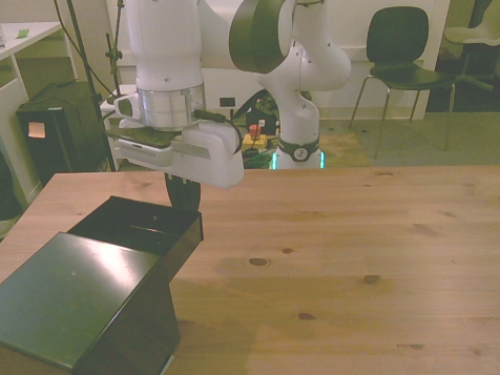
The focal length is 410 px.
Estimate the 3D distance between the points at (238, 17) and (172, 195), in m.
0.26
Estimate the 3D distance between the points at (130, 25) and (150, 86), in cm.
6.9
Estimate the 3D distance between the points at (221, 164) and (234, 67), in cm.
13.6
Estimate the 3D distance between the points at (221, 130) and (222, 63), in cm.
10.1
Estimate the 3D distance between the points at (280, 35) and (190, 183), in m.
0.22
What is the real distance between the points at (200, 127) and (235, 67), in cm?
9.8
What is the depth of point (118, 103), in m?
0.56
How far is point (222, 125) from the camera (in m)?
0.50
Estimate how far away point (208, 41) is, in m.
0.52
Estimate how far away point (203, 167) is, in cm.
52.9
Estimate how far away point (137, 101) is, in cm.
52.0
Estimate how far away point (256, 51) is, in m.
0.50
